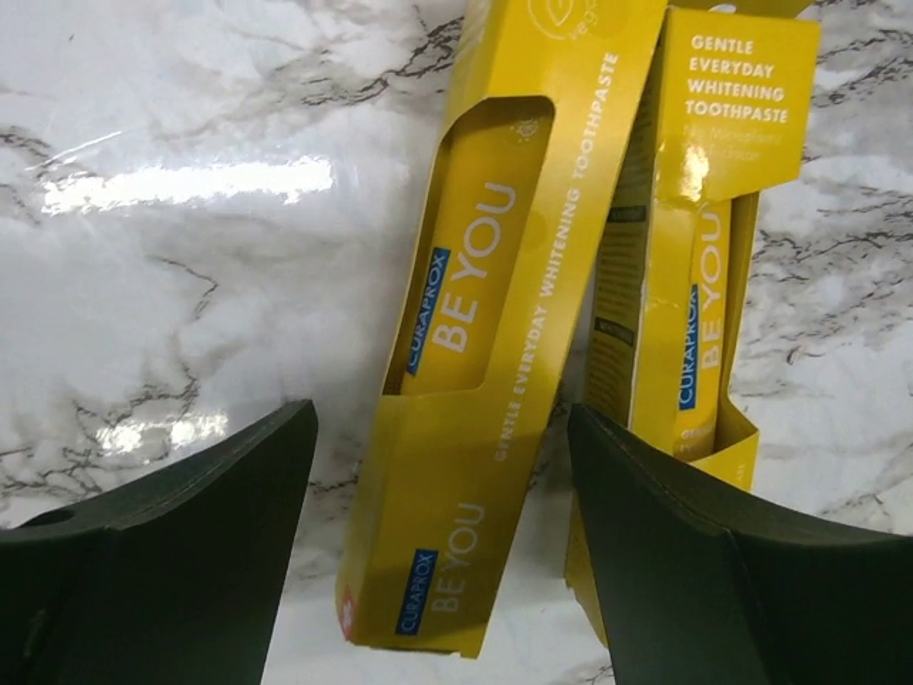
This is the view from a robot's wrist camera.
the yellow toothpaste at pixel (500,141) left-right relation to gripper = right
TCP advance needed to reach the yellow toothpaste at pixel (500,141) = 2.6 cm
